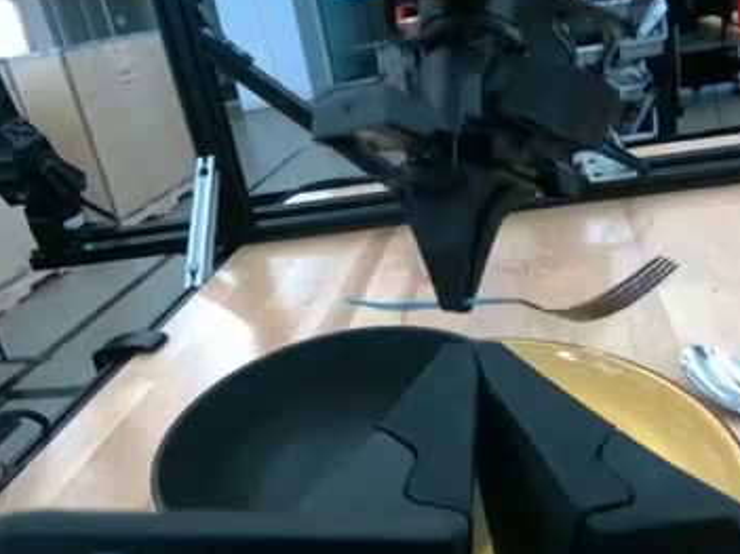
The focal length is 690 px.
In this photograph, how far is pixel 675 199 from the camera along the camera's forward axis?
0.65 meters

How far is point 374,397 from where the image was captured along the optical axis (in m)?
0.35

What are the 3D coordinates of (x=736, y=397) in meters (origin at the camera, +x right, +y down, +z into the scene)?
(0.196, 0.064, 0.354)

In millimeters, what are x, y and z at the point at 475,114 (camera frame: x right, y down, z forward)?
(55, -84, 349)

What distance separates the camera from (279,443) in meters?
0.32

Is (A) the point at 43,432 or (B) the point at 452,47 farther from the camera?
(A) the point at 43,432

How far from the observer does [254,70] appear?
0.71 meters

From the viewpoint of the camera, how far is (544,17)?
359 mm

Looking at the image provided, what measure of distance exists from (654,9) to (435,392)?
2279 mm

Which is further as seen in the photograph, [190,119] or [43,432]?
[190,119]

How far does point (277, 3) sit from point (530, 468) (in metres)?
5.37

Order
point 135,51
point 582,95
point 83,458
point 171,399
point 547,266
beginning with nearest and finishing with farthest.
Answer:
point 582,95 → point 83,458 → point 171,399 → point 547,266 → point 135,51

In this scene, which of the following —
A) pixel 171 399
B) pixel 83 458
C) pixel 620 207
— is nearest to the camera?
pixel 83 458

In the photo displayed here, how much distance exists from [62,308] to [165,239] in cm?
264.8

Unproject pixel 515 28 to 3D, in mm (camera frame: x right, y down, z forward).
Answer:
(78, -133, 355)

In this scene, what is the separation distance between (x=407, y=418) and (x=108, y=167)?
12.586 ft

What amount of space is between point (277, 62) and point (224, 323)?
15.926ft

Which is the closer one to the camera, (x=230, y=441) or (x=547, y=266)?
(x=230, y=441)

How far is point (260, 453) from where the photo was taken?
0.32 meters

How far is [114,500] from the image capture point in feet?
1.31

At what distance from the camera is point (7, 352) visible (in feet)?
9.28

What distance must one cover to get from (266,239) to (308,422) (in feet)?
1.54

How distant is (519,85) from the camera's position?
13.40 inches
